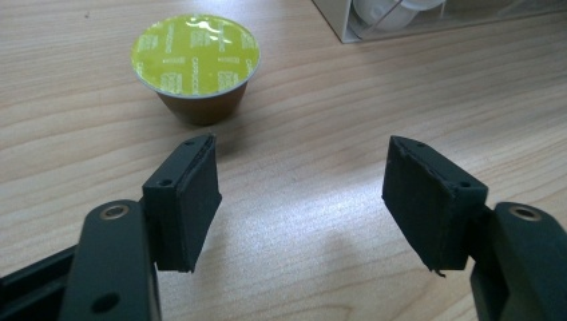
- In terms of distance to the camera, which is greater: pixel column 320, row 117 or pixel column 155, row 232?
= pixel column 320, row 117
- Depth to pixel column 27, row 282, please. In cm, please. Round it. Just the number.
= 6
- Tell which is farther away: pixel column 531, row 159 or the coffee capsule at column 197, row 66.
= pixel column 531, row 159
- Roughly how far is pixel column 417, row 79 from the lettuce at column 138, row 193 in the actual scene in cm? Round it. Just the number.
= No lettuce in view
